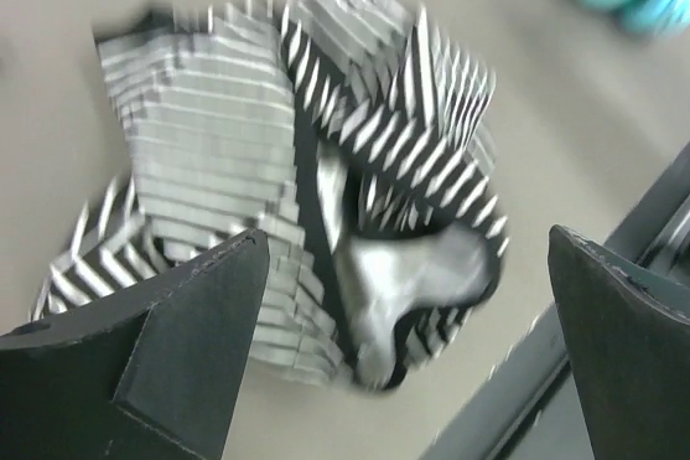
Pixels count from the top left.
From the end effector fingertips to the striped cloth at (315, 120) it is 12 centimetres.
